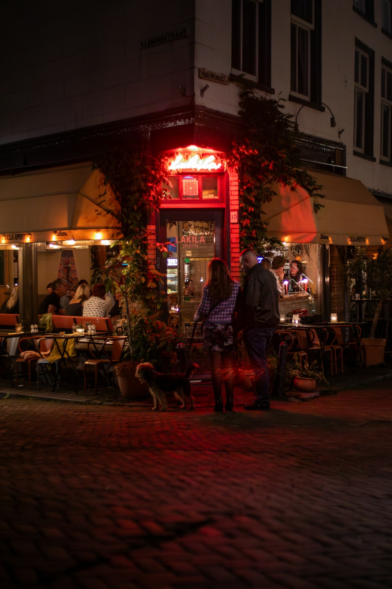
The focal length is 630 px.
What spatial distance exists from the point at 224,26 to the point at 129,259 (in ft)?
13.4

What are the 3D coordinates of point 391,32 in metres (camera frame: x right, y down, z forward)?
(5.11, -6.85, 16.41)

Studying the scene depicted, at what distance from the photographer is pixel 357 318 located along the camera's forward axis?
14992 millimetres

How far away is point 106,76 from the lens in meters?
11.0

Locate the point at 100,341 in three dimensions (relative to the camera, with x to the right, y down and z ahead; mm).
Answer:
(-1629, 803, 10633)

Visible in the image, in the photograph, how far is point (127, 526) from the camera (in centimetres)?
428

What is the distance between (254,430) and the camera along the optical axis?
7133 millimetres

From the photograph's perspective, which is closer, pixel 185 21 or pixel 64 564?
pixel 64 564

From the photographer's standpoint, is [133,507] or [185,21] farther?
[185,21]

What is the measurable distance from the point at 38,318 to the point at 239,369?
4.79 m

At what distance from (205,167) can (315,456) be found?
5887 millimetres

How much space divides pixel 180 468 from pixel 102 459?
0.80 metres

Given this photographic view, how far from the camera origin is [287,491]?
198 inches

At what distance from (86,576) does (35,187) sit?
28.7ft

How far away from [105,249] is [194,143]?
575 centimetres

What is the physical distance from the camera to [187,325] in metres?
10.6

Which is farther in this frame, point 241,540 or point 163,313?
point 163,313

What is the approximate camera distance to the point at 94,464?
18.9 feet

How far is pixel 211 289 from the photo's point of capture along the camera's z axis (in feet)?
26.5

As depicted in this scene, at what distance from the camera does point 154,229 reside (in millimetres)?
10258

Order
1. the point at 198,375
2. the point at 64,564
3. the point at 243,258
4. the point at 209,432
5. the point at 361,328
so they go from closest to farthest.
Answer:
1. the point at 64,564
2. the point at 209,432
3. the point at 243,258
4. the point at 198,375
5. the point at 361,328

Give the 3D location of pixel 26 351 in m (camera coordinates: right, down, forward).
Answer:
(-3.05, 1.02, 11.22)

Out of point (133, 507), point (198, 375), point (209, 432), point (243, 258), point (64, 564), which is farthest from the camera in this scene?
point (198, 375)
